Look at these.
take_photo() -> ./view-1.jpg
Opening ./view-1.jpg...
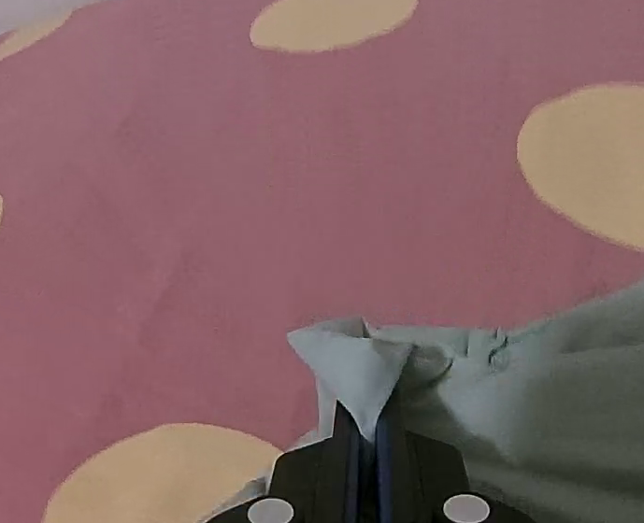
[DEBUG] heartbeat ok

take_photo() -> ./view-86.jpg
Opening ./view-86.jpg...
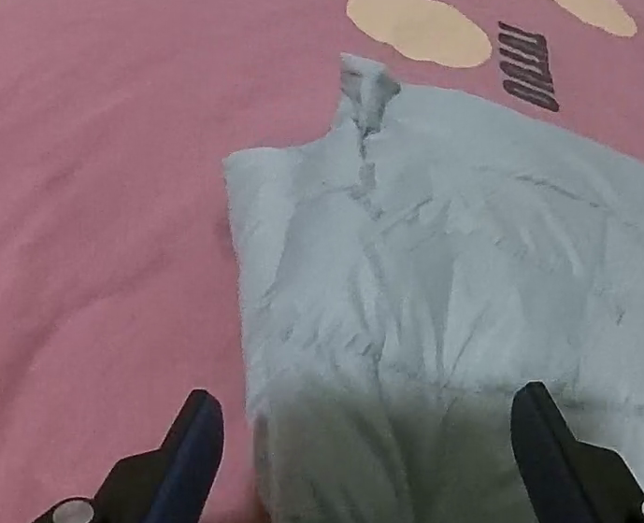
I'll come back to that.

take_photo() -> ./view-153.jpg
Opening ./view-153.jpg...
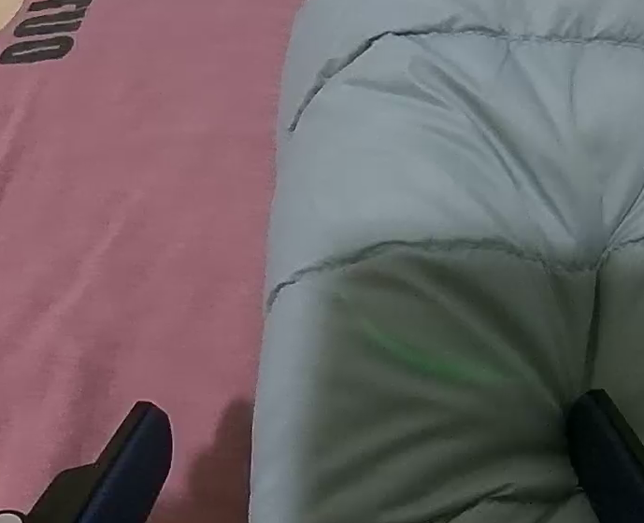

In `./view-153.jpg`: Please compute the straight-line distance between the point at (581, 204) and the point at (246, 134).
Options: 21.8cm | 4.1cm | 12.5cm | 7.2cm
12.5cm
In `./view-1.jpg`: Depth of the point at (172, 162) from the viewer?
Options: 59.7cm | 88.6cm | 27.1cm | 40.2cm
27.1cm
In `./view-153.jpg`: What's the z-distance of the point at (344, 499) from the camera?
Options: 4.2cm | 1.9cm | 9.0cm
9.0cm
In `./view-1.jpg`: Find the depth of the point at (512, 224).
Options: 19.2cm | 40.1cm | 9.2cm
19.2cm
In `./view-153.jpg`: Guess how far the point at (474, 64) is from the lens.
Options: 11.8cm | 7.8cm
11.8cm
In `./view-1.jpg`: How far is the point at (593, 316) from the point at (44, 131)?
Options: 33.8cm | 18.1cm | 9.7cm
33.8cm
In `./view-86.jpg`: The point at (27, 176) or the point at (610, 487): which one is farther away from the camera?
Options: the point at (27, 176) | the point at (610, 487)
the point at (27, 176)
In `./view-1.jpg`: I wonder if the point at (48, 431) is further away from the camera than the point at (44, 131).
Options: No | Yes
No
